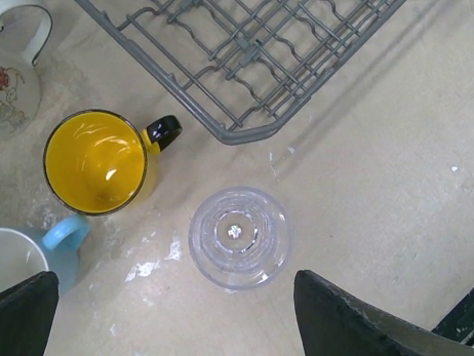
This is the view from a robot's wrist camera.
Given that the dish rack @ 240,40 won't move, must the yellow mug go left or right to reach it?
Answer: right
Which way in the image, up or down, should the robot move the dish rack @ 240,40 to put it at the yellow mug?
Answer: down
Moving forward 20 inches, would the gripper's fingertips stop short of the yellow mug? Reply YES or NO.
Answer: NO
